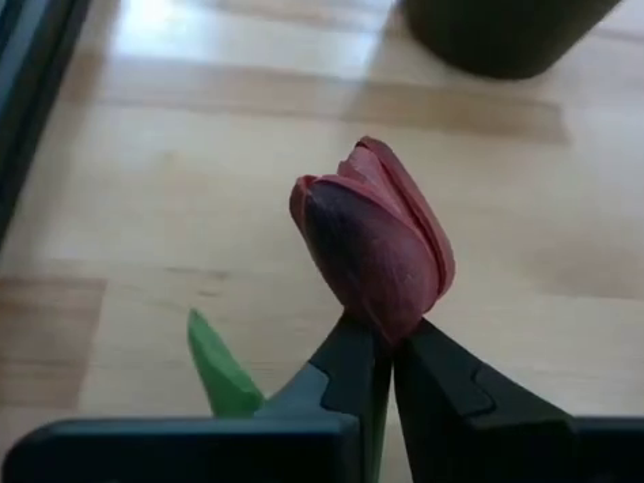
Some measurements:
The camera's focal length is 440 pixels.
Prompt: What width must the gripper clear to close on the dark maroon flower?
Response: about 0.026 meters

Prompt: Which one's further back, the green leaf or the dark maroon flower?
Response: the green leaf

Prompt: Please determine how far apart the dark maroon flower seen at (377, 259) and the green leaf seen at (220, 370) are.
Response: about 0.073 meters

